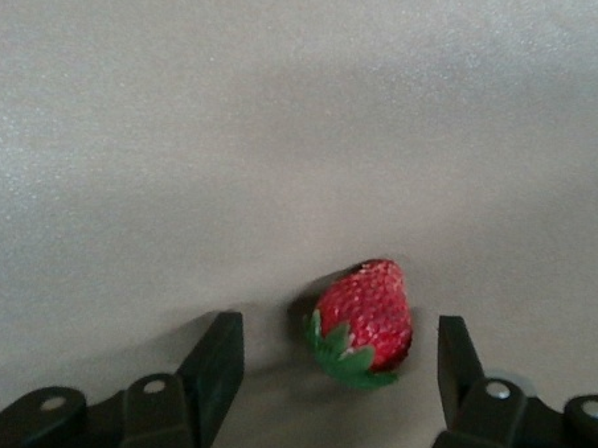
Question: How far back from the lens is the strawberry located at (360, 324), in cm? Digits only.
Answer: 14.3

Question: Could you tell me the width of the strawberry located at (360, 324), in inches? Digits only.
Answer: 1.2

